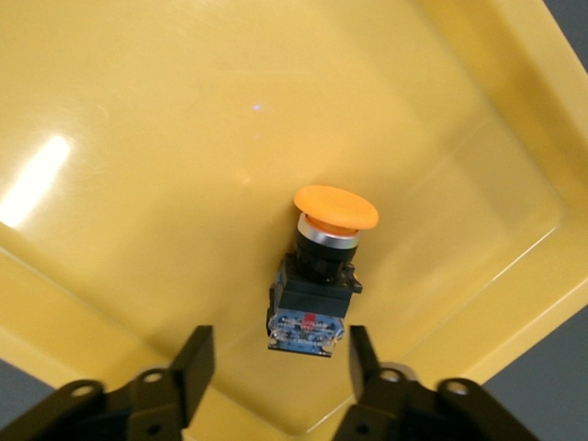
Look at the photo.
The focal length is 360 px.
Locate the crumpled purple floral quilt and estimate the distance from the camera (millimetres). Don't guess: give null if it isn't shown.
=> null
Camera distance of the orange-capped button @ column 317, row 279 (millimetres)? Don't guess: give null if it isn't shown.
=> It's roughly 161 millimeters from the lens.
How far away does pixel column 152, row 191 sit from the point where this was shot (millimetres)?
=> Depth: 169 millimeters.
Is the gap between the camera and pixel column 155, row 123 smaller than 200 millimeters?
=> yes
